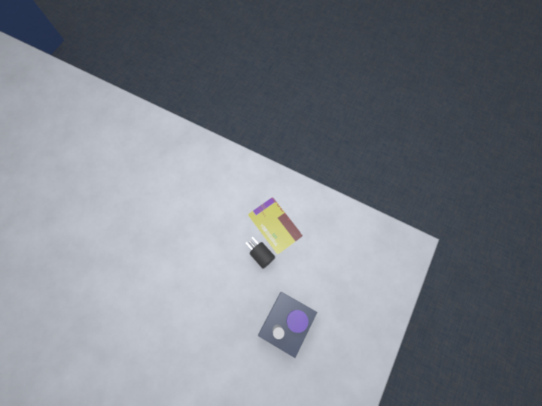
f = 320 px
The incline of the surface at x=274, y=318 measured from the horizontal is 0 degrees.
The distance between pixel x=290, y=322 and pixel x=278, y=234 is 150 mm.
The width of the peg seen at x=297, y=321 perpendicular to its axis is 29 mm.
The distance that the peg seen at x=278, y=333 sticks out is 57 mm.
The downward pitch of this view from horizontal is 73 degrees.
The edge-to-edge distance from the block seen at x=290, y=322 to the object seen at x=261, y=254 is 45 mm.
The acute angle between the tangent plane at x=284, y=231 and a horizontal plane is 0 degrees.
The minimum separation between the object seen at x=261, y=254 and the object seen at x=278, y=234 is 10 mm.
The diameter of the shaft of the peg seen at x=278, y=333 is 14 mm.
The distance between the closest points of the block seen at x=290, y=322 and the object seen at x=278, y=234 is 61 mm.
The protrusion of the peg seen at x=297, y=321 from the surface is 11 mm.
